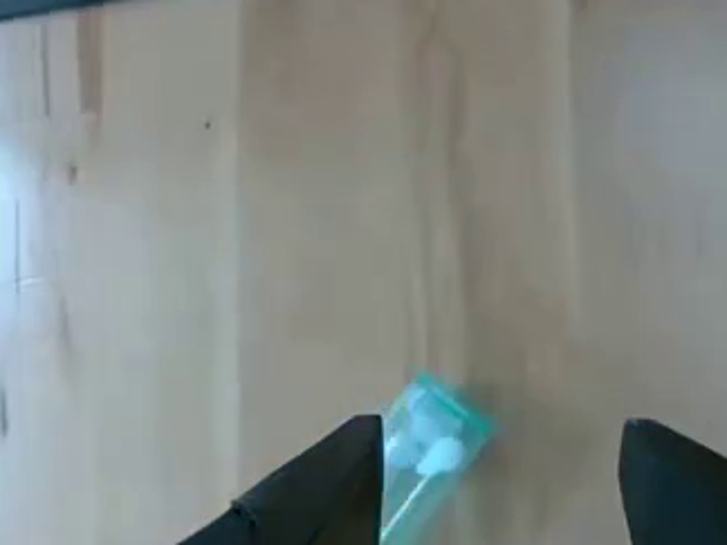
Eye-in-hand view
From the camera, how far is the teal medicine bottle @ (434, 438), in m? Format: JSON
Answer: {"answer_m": 0.168}
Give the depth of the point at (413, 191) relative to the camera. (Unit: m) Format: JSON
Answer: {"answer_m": 0.187}
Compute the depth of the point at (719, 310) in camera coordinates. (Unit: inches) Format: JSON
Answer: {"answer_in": 6.2}
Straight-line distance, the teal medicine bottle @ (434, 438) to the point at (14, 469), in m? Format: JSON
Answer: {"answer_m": 0.127}
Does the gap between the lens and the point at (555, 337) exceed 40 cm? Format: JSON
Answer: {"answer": false}
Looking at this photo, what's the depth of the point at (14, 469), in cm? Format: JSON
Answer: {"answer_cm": 21.6}
